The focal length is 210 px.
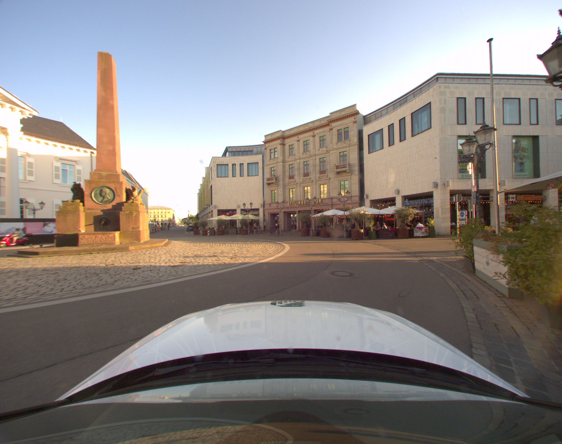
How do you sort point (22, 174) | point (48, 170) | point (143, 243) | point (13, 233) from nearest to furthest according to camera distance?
point (143, 243)
point (13, 233)
point (22, 174)
point (48, 170)

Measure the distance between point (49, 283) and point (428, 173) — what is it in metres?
25.7

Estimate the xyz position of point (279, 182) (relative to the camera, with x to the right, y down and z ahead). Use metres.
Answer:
(-0.92, -6.50, 36.22)

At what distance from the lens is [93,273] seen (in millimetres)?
6122

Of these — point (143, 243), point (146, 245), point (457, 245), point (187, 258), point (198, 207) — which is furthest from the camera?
point (198, 207)

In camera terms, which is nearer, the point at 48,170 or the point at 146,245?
the point at 146,245

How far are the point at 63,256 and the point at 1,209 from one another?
2842 cm

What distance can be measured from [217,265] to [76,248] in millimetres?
8576

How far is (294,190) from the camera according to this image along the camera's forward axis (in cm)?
3612

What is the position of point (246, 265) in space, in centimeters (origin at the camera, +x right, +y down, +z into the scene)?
(-130, 150, 713)

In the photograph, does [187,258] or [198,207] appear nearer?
[187,258]

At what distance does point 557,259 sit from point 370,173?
2642cm

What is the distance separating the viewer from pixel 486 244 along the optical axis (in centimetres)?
453

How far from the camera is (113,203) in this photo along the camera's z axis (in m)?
12.1

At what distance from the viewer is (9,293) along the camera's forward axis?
4.55 metres

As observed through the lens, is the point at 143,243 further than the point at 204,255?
Yes

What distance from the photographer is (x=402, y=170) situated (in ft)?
76.7

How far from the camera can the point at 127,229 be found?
12.0 m

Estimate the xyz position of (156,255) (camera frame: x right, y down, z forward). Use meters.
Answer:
(-5.74, 1.52, 9.43)

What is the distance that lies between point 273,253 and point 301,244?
186 inches

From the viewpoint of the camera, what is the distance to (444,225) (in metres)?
19.2

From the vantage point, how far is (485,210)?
2606cm

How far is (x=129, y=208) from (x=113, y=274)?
7.65m
